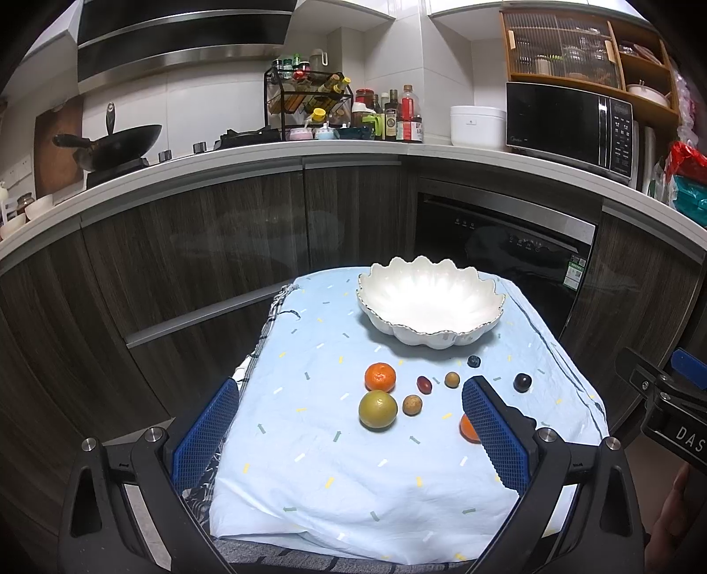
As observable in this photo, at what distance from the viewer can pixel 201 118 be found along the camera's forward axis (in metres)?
0.806

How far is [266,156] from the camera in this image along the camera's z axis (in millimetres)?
555

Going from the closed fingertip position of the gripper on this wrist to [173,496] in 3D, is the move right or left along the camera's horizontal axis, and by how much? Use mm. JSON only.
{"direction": "left", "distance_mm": 42}

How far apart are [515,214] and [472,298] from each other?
0.946ft

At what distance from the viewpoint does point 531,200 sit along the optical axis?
537mm

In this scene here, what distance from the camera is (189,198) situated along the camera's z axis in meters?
0.516

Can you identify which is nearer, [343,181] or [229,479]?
[229,479]

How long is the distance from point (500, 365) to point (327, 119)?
1.031m

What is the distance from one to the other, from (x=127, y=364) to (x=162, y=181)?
49.5 cm

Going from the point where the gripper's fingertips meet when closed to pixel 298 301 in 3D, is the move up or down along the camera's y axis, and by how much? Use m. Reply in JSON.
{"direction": "up", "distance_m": 0.035}

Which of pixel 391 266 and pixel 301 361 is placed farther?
pixel 391 266

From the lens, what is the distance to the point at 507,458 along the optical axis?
0.215 ft

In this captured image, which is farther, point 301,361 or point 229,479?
point 301,361

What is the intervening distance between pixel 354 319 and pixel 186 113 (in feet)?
3.486

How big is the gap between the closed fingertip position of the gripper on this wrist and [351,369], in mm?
289

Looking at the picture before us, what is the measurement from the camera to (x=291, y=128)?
2.787 ft

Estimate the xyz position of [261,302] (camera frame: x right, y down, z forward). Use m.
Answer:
(-0.244, 0.002, 0.745)

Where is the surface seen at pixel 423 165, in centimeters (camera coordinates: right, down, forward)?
(24.8, -44.5, 78.7)

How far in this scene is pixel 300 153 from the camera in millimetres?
599

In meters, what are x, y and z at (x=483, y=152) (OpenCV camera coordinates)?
(0.354, -0.388, 0.568)

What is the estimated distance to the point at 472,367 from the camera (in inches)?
15.63

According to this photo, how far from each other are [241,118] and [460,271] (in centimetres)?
105.3

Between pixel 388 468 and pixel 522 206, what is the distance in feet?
2.178

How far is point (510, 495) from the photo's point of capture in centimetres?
20.4

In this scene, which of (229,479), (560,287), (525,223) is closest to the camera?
(229,479)

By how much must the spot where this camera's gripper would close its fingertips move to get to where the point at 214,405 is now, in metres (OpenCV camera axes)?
(-0.047, 0.002, -0.047)

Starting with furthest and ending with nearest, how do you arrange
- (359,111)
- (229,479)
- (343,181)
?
(359,111), (343,181), (229,479)
